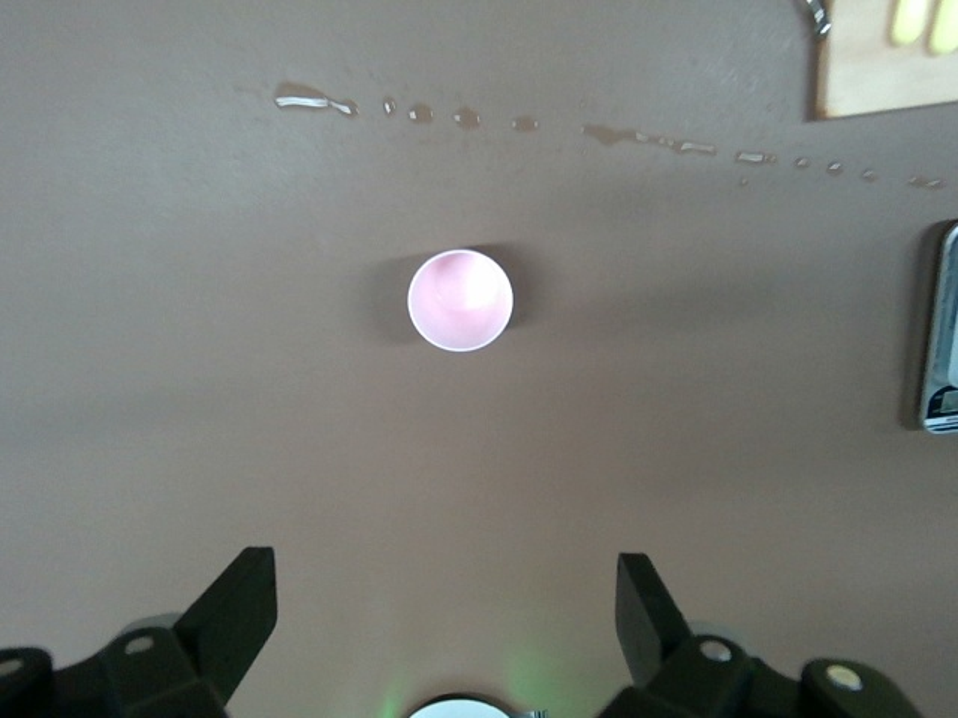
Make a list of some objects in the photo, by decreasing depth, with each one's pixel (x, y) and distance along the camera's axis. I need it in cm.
pink cup: [458, 299], 50.5 cm
wooden cutting board: [861, 71], 45.4 cm

